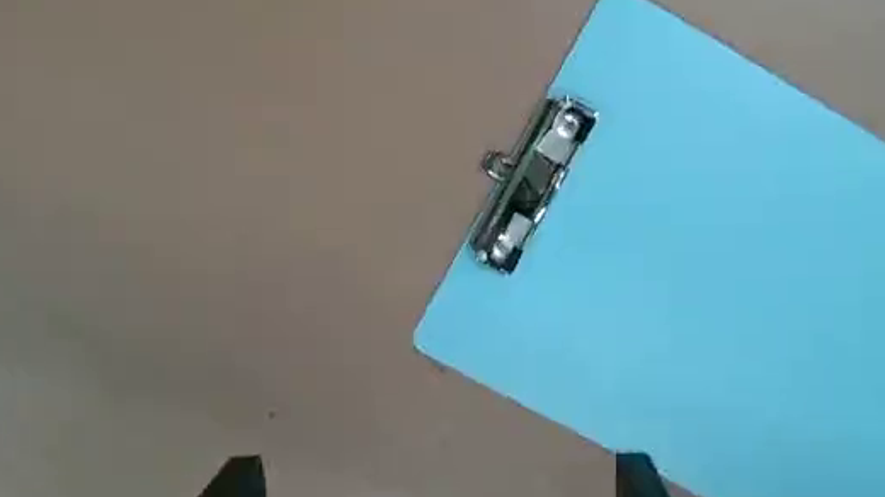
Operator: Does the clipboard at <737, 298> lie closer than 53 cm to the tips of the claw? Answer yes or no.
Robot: Yes.
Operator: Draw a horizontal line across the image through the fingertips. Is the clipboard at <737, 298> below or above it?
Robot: Above.
